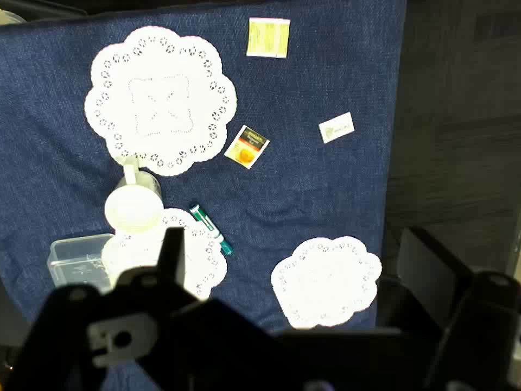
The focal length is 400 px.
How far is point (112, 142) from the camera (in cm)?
68.9
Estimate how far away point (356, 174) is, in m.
0.763
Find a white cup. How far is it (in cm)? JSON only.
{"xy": [134, 208], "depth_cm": 66.0}
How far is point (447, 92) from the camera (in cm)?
145.7
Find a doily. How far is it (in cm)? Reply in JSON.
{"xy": [161, 99], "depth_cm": 66.3}
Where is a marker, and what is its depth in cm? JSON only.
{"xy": [199, 215], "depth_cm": 76.6}
